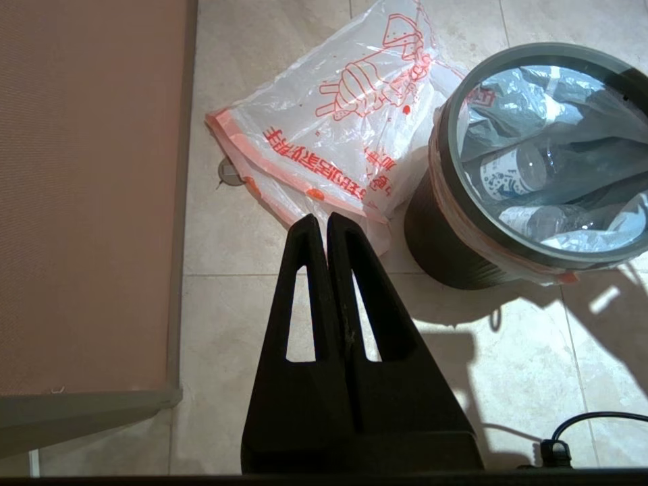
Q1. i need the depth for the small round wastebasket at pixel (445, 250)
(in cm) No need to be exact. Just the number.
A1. 60

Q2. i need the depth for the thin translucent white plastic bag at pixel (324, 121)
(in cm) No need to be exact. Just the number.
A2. 74

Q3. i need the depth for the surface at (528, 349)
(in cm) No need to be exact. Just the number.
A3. 70

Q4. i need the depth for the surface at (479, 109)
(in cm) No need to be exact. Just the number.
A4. 53

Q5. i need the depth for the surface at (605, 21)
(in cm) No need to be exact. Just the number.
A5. 95

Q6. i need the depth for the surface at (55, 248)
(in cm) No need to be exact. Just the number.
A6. 30

